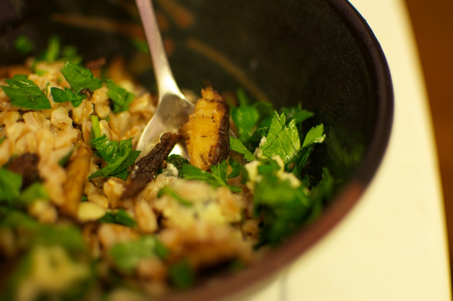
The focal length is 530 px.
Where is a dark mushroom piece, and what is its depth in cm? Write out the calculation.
Location: (150, 165)
Edges: (123, 199), (175, 132)
Apparent size = sqrt((175 - 123)**2 + (199 - 132)**2) = 85 px
Actual size ~ 3.0 cm
Distance = focal length * actual size / apparent size = 530 * 3.0 / 85 = 18.7 cm
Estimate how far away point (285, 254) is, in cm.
13.3
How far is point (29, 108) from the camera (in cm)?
19.2
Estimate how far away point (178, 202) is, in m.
0.160
